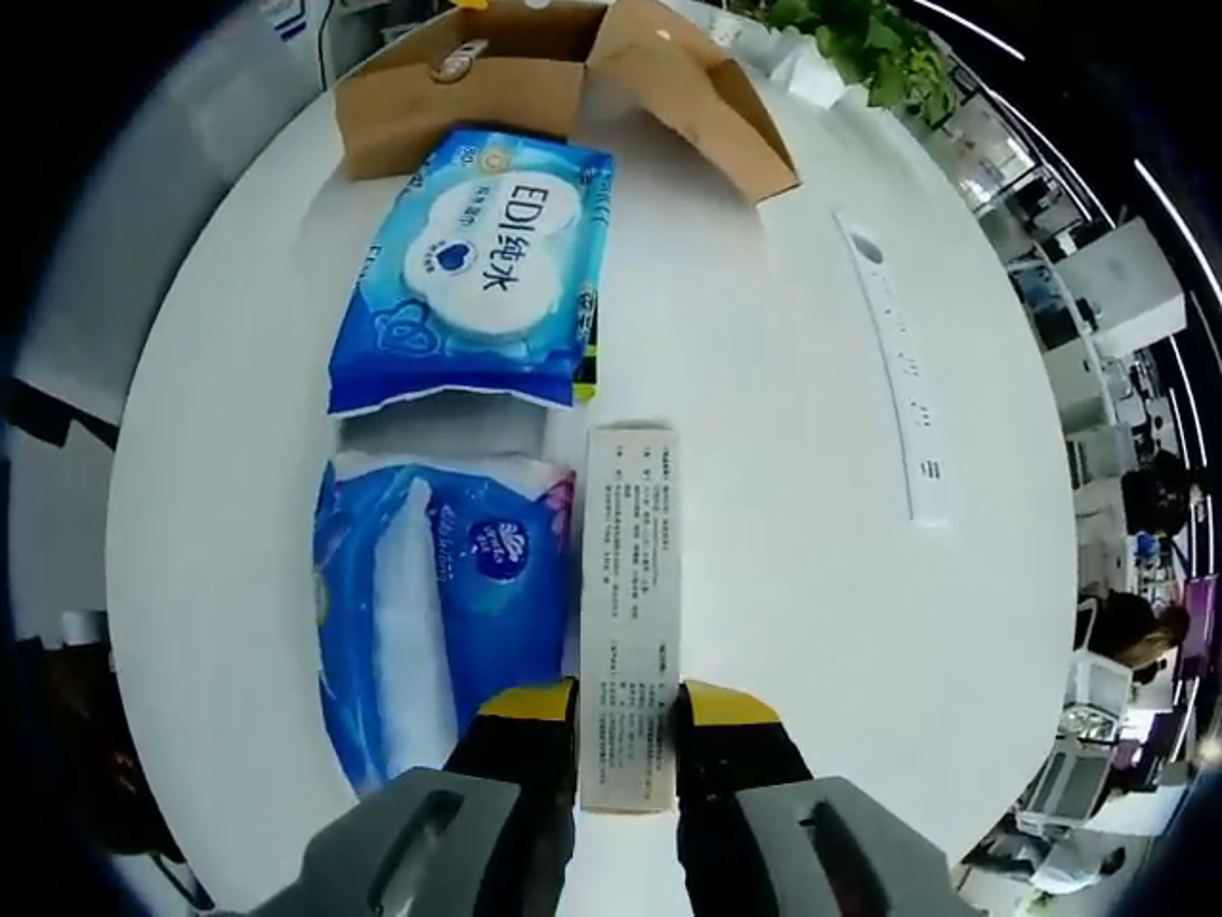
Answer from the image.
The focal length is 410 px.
the slim carton physical width (millimetres)	27
the slim carton z-depth (millimetres)	111
